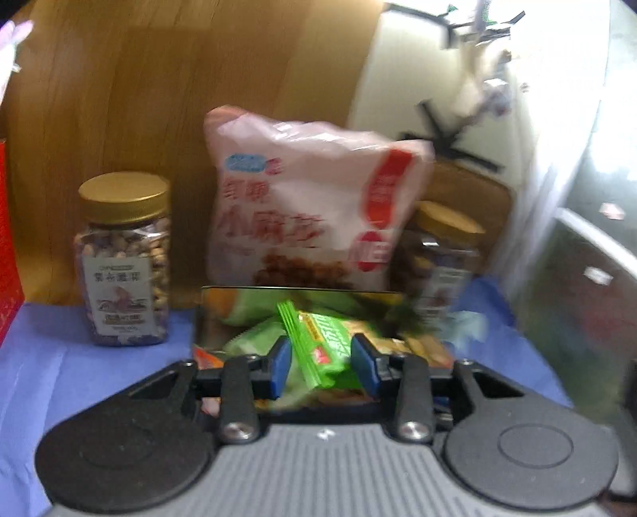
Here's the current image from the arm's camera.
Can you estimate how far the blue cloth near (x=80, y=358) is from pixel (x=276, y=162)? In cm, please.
about 26.7 cm
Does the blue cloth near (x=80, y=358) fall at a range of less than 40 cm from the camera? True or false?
true
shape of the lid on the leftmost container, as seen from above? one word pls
Round
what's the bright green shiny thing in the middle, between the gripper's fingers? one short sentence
It's a small sealed packet, probably a snack.
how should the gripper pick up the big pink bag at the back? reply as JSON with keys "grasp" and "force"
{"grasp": "pinch the bag from both sides, or by its top edge", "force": "gentle, so the packaging doesn't burst or crush what's inside"}
